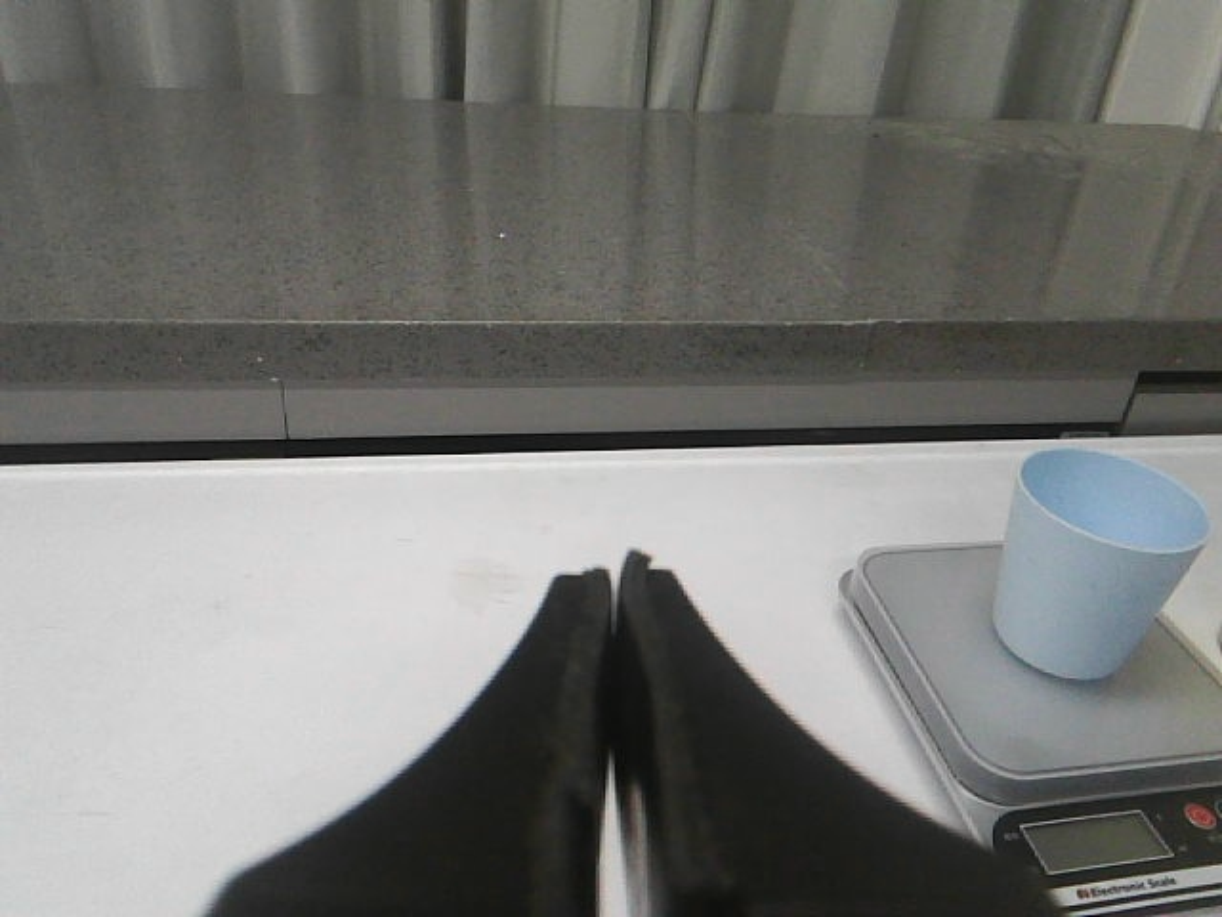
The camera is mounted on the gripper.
real length of the cup at (x=1104, y=549) in centimetres? Estimated 9.7 centimeters.
Along the viewing direction, how far away is the cup at (x=1104, y=549) in centimetres? Looks like 36.2 centimeters.
Could you estimate how far the scale at (x=1089, y=782) is from the camera in centimetres? That's 37.3 centimeters.
